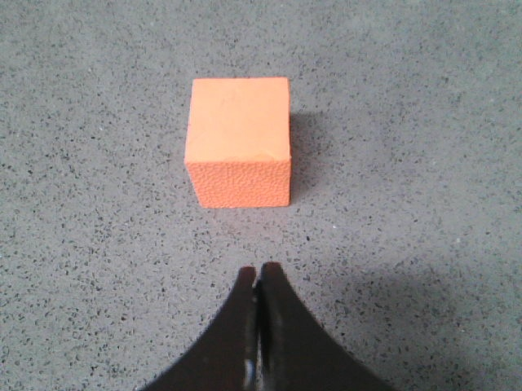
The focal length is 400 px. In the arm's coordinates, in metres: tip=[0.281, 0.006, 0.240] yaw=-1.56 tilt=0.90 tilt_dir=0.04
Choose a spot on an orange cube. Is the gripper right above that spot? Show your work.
Orange cube: at (238, 164)
Spot straight below the gripper: (278, 360)
Offset right in the image ≈ -0.017 m
Offset up in the image ≈ 0.095 m
Image right, in the arm's axes = (cos(yaw), sin(yaw)) = (cos(-1.56), sin(-1.56)) = (0.011, -1.000)
Image up, in the arm's axes = (-sin(yaw), cos(yaw)) = (1.000, 0.011)
Move = offset right × image right + offset up × image up = -0.017 × (0.011, -1.000) + 0.095 × (1.000, 0.011) = (0.095, 0.018) m
New position = tip + move = (0.281, 0.006) + (0.095, 0.018) = (0.376, 0.024) m
Distance to move = √(0.095² + 0.018²) = 0.097 m
Lined up (within 0.02 m)? 0.097 ≥ 0.02, so no
